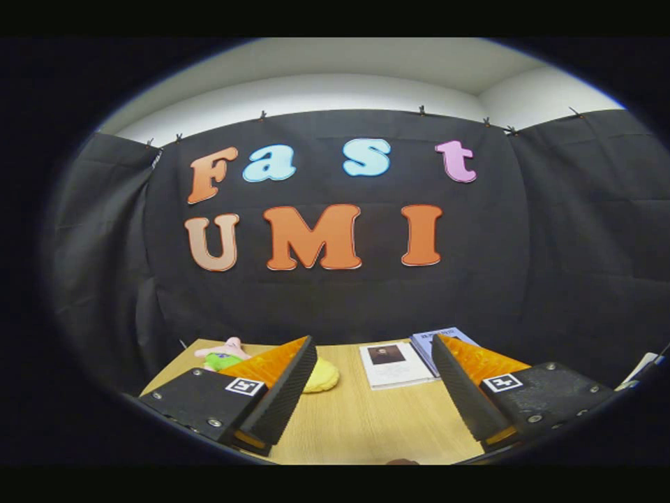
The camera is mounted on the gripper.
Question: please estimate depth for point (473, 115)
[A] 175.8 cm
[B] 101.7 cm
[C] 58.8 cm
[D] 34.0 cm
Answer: B

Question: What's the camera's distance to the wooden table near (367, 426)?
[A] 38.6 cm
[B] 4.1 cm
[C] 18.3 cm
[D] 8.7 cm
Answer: A

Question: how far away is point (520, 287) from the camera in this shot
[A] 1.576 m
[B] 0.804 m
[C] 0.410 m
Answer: B

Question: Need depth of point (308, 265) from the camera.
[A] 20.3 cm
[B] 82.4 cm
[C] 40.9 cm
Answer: B

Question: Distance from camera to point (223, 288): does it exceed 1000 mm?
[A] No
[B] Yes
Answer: A

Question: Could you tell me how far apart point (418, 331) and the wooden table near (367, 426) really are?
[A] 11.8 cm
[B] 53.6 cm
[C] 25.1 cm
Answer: B

